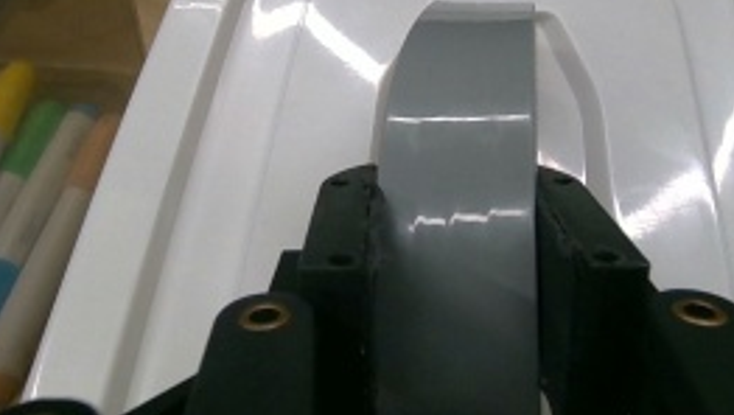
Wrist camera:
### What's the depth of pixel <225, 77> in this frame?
I'd estimate 163 mm.

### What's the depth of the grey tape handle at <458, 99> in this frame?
I'd estimate 93 mm.

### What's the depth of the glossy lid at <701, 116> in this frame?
I'd estimate 147 mm.

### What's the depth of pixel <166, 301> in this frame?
I'd estimate 119 mm.

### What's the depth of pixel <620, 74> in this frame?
I'd estimate 158 mm.

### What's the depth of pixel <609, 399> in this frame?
I'd estimate 72 mm.

